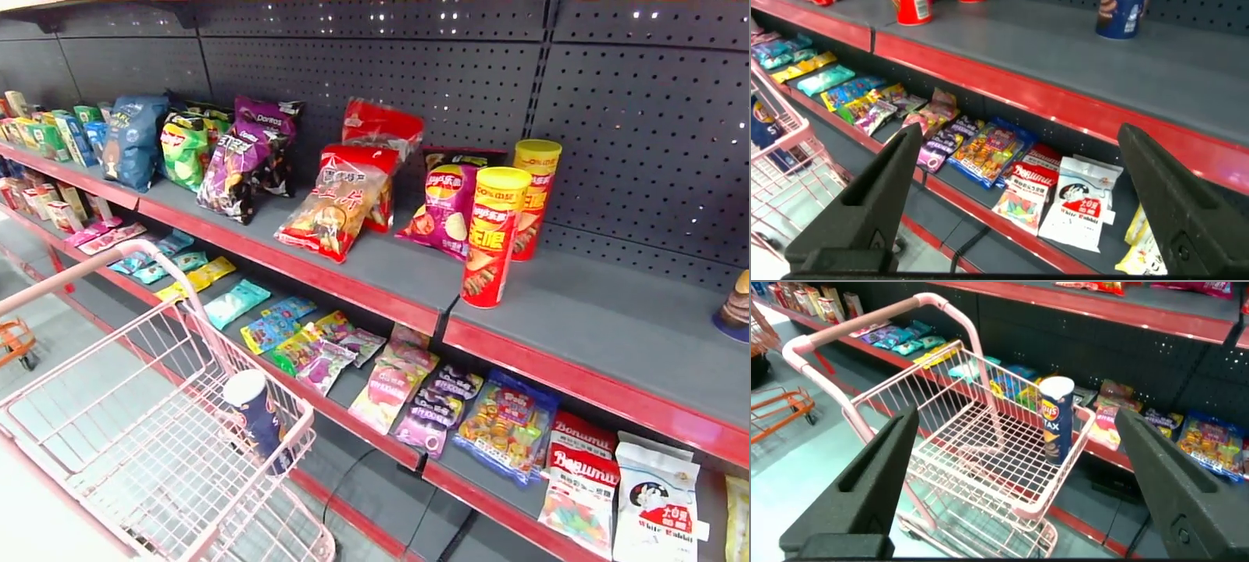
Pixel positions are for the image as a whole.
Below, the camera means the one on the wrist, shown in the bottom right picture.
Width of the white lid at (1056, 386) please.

7 cm

